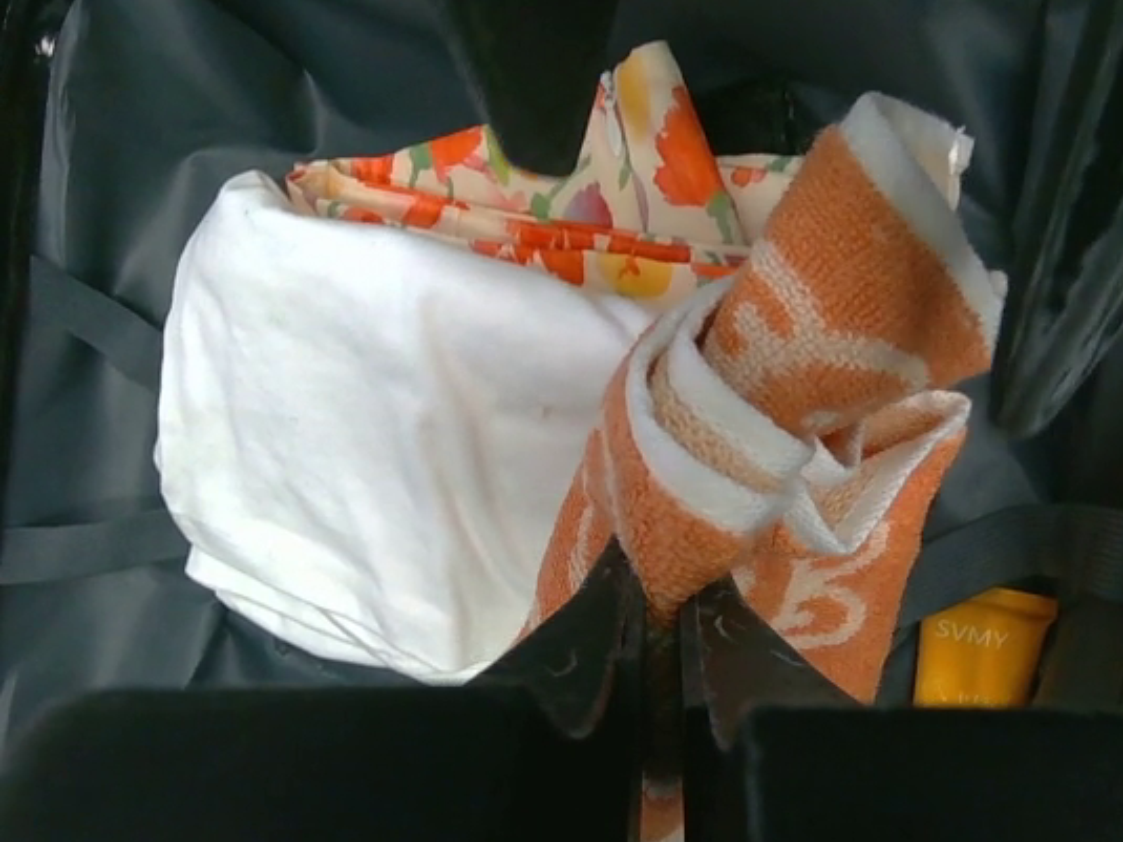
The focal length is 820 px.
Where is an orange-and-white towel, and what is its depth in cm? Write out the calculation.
Position in the image: (771, 448)
Edge pixels: (727, 573), (890, 101)
Apparent span = √((890 − 727)² + (573 − 101)²) = 499 px
True span ≈ 7.1 cm
Depth = focal length × true span / apparent span = 820 × 7.1 / 499 = 11.7 cm
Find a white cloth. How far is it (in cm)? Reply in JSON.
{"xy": [380, 400], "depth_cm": 26.1}
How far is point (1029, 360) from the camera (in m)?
0.08
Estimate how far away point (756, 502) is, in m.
0.11
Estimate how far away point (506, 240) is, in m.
0.27
